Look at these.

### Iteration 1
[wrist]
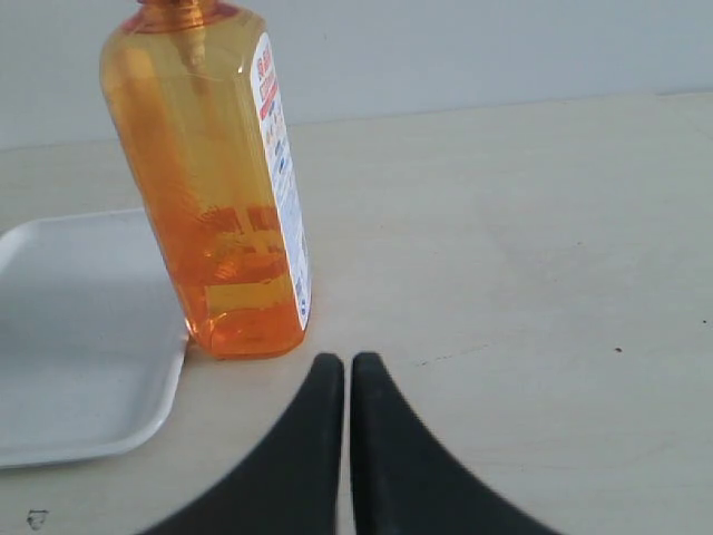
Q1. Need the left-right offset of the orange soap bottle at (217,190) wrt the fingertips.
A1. Left by 69mm

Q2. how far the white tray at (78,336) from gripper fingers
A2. 337mm


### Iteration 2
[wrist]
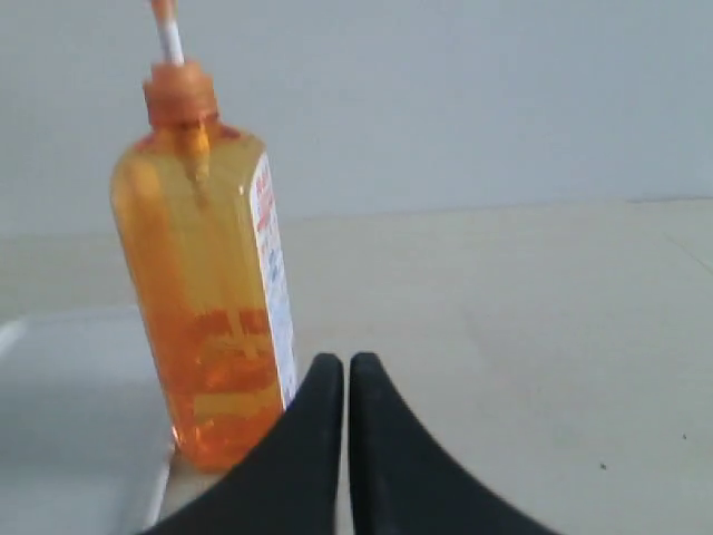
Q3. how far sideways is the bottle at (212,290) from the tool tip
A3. Left by 75mm

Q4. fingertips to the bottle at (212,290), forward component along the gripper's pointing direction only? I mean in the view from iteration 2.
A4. 173mm

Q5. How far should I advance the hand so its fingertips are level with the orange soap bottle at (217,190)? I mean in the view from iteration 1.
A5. 179mm

